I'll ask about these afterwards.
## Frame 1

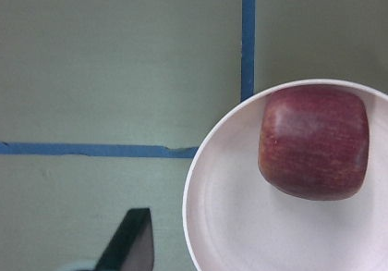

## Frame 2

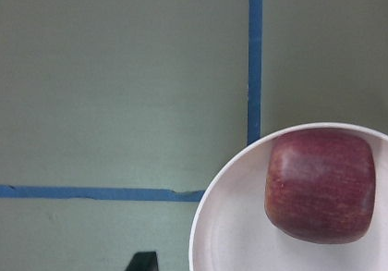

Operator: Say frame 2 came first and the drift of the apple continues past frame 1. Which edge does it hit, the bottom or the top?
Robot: the top
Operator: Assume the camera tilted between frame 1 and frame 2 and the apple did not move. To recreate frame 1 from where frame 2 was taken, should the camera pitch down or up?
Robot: down
